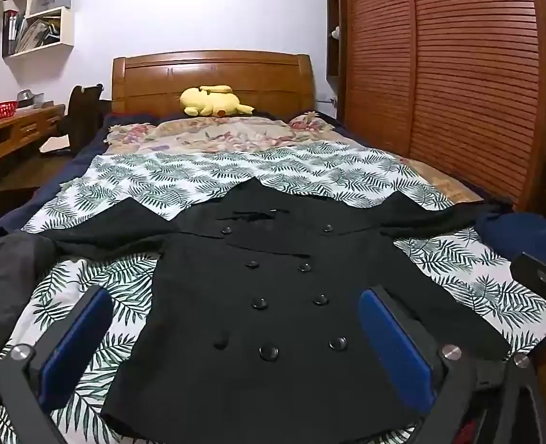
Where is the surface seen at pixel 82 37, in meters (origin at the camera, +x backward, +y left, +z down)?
(-1.482, 1.356, -1.349)

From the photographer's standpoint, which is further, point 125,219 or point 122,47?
point 122,47

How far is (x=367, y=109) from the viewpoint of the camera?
1576 mm

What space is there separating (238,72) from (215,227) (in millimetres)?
1653

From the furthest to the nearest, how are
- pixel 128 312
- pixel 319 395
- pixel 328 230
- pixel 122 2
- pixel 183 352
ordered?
1. pixel 122 2
2. pixel 328 230
3. pixel 128 312
4. pixel 183 352
5. pixel 319 395

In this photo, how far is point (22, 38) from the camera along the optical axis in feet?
3.839

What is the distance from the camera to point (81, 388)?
227mm

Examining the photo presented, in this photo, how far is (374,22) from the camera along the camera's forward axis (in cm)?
129.6

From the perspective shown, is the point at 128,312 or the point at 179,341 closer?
the point at 179,341

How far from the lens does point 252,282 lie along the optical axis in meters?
0.455

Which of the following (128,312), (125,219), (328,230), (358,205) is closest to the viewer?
(128,312)

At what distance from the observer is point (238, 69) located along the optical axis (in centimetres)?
186.1

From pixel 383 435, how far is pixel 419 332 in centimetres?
24.2

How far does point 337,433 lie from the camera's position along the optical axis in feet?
0.729

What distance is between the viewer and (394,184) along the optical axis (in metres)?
0.857

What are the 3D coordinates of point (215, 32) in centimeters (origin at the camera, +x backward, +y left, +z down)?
(-176.6, 38.4, -136.8)

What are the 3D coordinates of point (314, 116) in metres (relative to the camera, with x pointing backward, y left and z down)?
(-1.855, -0.287, -0.698)

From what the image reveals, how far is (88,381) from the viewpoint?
0.239m

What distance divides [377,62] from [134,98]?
158.0 centimetres

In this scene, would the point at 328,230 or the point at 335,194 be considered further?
the point at 335,194

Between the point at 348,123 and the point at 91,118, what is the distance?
1582 mm

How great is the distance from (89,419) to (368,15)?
1949 mm

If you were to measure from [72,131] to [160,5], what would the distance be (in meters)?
1.212
